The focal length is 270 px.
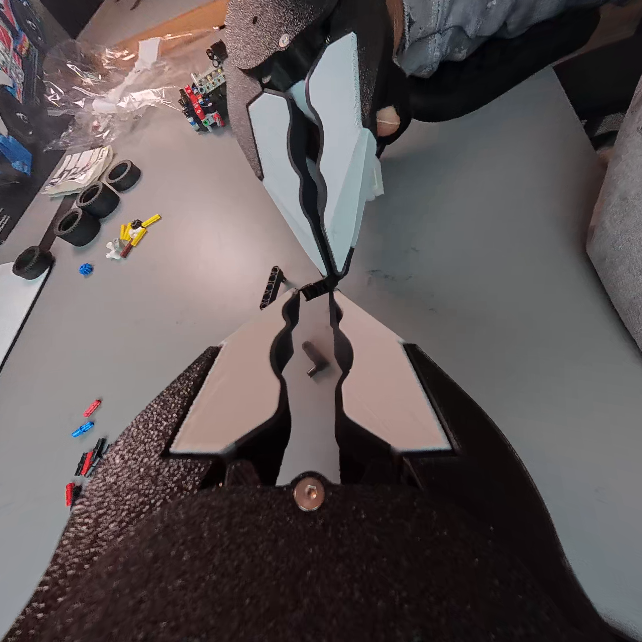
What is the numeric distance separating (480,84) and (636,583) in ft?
1.081

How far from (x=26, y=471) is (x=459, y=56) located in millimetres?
512

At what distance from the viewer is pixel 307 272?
0.224 metres

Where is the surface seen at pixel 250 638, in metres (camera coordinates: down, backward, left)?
(0.043, -0.037, 0.010)

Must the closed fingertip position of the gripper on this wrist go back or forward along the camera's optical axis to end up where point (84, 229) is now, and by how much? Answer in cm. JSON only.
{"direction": "forward", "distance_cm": 17.3}

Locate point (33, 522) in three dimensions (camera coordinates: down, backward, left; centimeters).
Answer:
(15.4, -20.6, 22.0)

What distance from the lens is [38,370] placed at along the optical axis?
27.2 cm

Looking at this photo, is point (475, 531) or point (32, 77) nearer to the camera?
point (475, 531)

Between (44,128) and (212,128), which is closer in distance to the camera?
(212,128)

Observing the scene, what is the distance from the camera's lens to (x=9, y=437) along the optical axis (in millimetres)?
247

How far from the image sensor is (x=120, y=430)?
21.7 centimetres

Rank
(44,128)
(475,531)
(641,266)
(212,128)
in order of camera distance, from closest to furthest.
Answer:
(475,531), (641,266), (212,128), (44,128)

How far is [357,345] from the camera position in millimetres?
97

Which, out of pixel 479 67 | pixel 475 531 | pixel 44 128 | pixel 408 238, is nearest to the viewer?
pixel 475 531

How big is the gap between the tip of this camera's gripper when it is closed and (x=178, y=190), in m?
0.282

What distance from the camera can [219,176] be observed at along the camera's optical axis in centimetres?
31.2

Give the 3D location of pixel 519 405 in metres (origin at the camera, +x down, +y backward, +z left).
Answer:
(0.046, -0.148, -0.109)

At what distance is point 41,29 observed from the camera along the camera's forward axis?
43.2cm

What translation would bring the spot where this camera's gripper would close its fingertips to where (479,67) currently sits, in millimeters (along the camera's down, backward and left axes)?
(-202, -77, -135)

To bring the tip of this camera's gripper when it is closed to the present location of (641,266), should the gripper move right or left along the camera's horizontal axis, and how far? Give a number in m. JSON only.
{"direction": "right", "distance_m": 0.158}

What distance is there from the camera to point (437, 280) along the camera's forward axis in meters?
0.189

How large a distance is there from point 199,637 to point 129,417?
232 mm

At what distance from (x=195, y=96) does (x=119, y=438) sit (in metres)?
0.444

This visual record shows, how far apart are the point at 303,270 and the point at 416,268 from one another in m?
0.089

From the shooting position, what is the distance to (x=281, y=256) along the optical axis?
0.239 m

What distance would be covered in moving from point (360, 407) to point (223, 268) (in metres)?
0.220
